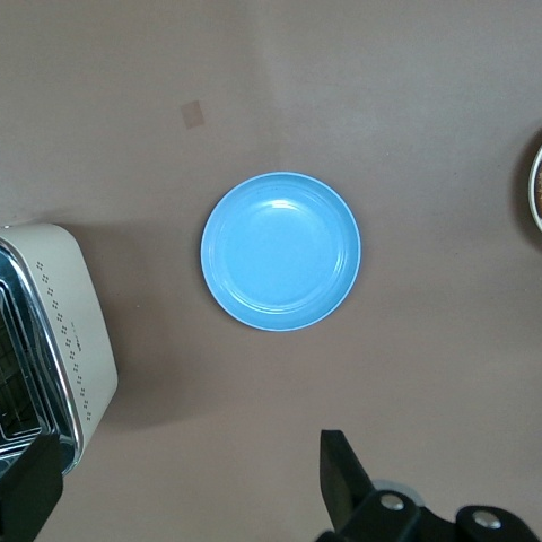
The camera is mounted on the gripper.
If I want the fingers aimed exactly at the blue plate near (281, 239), how do I shift them without going forward in inches? A rough figure will do. Format: JSON Positive means right and down.
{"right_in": 3, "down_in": -3}
Determine if the end effector, advanced 10 in along its pointing direction, would still be short of the blue plate. Format: JSON
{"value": true}
What forward distance along the approach axis separates the fingertips from the toaster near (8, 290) in inches? A rough figure will do. Format: JSON
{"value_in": 9}
In the hand cam, gripper up or down to aim squarely at the toaster? Format: JSON
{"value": "up"}
How far sideways must you move the gripper to be aligned with the toaster in inches? A rough figure will do. Format: JSON Use signs: + is right.
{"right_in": -7}
